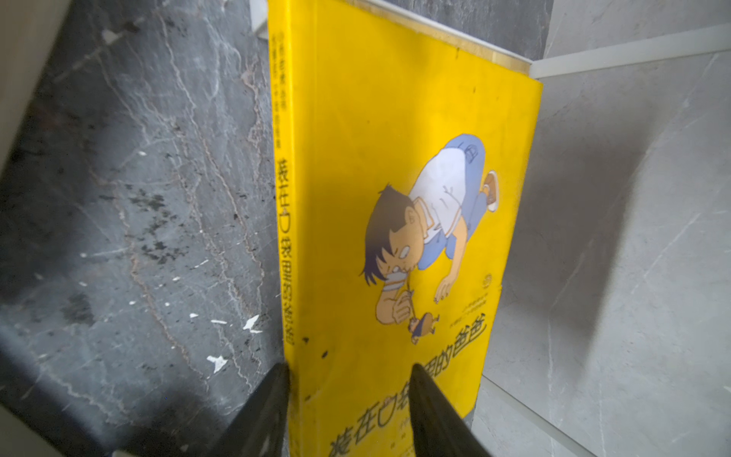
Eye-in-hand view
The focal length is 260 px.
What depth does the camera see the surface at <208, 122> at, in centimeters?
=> approx. 11 cm
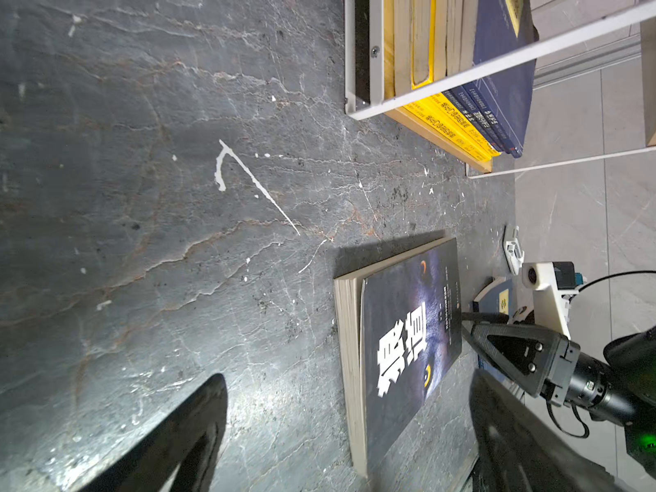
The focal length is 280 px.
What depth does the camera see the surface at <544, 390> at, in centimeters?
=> approx. 28 cm
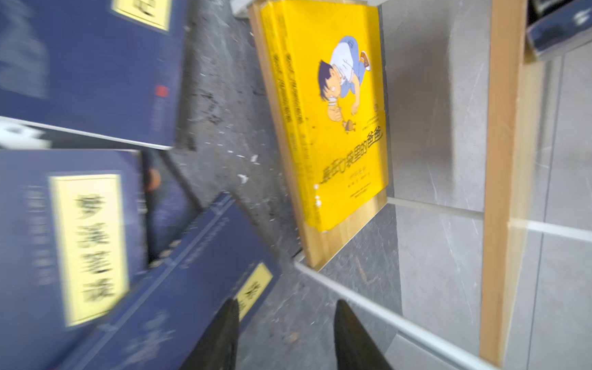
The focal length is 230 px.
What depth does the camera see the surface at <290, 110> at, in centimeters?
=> approx. 22 cm
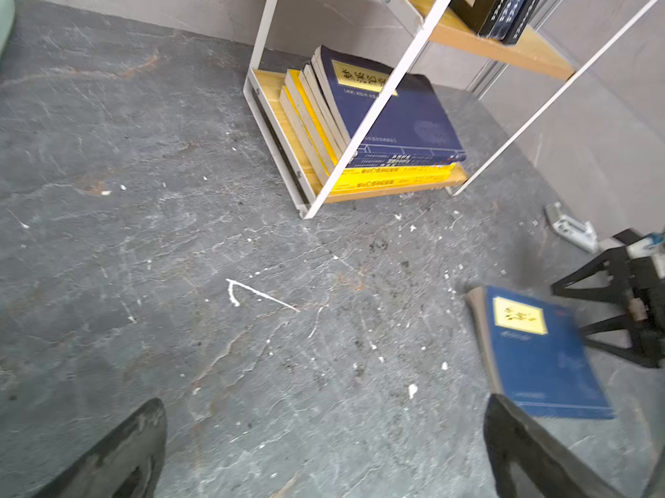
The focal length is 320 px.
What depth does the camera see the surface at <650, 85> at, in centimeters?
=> approx. 63 cm
